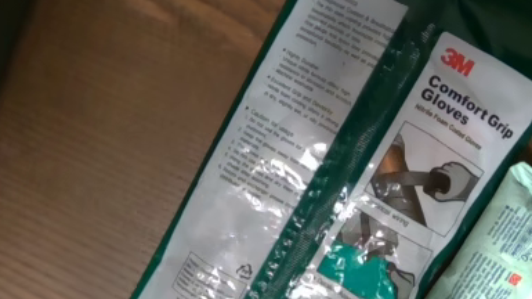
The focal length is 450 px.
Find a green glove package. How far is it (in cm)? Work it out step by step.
Pixel: (416, 62)
Opposite edges: (221, 130), (439, 266)
Size in pixels = sqrt((439 - 221)**2 + (266 - 130)**2) = 257 px
Physical size ~ 12.8 cm
Distance = focal length * physical size / size in pixels = 450 * 12.8 / 257 = 22.4 cm
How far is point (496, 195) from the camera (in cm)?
21.9
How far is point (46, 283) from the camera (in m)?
0.25
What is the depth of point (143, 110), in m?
0.24
